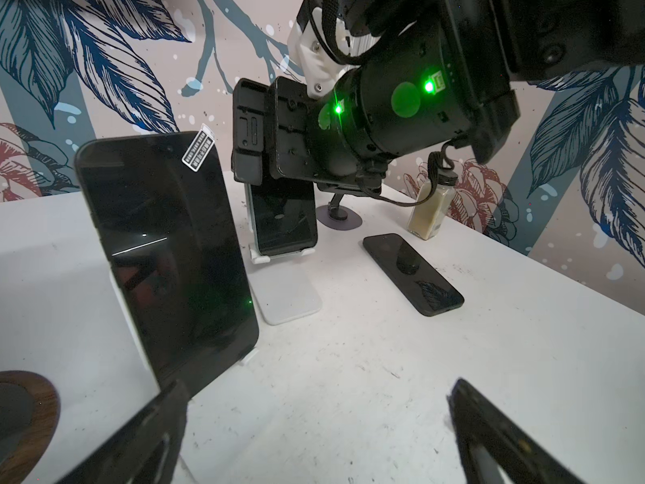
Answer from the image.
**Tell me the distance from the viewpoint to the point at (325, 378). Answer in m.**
From where the picture was taken, the point at (325, 378) is about 0.241 m away.

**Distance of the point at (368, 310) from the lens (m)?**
The z-distance from the camera to the point at (368, 310) is 0.315 m.

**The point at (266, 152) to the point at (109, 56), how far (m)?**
From the point at (266, 152) to the point at (109, 56) it is 0.398 m.

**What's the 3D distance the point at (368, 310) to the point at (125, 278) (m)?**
The segment joining the point at (368, 310) and the point at (125, 278) has a length of 0.240 m.

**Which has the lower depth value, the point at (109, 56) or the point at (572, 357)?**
Of the point at (109, 56) and the point at (572, 357), the camera is closer to the point at (572, 357).

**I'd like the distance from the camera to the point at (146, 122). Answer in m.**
In camera coordinates, the point at (146, 122) has a depth of 0.469 m.

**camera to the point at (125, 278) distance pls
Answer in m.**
The point at (125, 278) sits 0.138 m from the camera.

